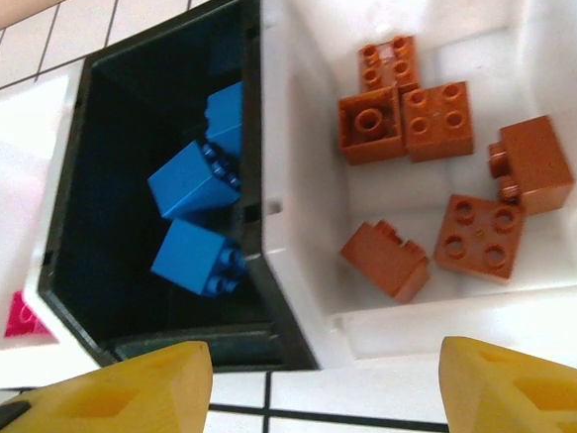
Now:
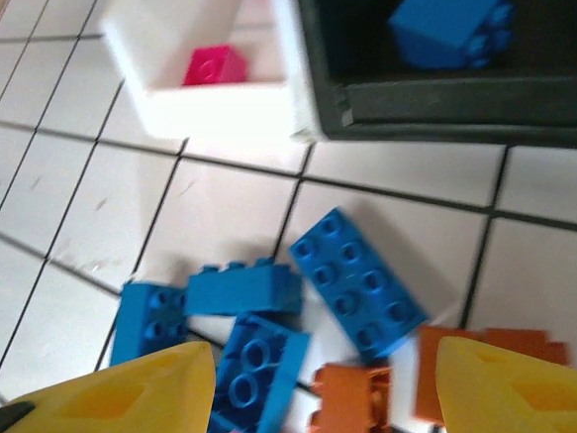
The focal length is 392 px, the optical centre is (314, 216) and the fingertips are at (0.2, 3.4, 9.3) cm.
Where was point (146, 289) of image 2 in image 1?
out of view
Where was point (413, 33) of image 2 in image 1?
[168, 280]
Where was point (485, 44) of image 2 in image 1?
[219, 285]
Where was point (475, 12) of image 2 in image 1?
[207, 258]
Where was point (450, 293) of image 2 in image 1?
out of view
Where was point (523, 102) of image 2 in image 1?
[238, 349]
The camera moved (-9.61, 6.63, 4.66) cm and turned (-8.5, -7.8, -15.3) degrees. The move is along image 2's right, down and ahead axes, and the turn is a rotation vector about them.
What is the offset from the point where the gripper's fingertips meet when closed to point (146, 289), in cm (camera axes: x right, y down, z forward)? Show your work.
Match in image 1: out of view, so can't triangulate
Depth by eye ~ 20.3 cm
Right of the camera = (x - centre x) * depth / focal length = (146 - 314) * 20.3 / 392 = -8.7 cm
Down from the camera = (y - centre y) * depth / focal length = (289 - 216) * 20.3 / 392 = 3.8 cm
From the fingertips = (right, down, depth) - fingertips = (-8.7, 3.8, 20.3) - (0.2, 3.4, 9.3) = (-8.9, 0.4, 11.0) cm
Between the fingers? no
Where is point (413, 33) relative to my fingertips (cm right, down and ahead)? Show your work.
Match in image 1: (168, 280)
Lens distortion: small
With the camera's turn undone = (168, 280) rotated by (8.5, 7.8, 15.3) degrees = (223, 189)
Shift in x = 223 - 413 = -190 px
Pixels from centre = 223 - 314 = -91 px
Depth = (focal length * move right - pixels from centre * move ahead) / shift = (392 * (-9.61) - (-91) * 4.66) / (-190) = (-3767.12 - (-424.06)) / (-190) = -3343.06 / (-190) = 17.6 cm
Right of the camera = (x - centre x) * depth / focal length = (413 - 314) * 17.6 / 392 = 4.4 cm
Down from the camera = (y - centre y) * depth / focal length = (33 - 216) * 17.6 / 392 = -8.2 cm
From the fingertips = (right, down, depth) - fingertips = (4.4, -8.2, 17.6) - (0.2, 3.4, 9.3) = (4.2, -11.6, 8.3) cm
Between the fingers? no
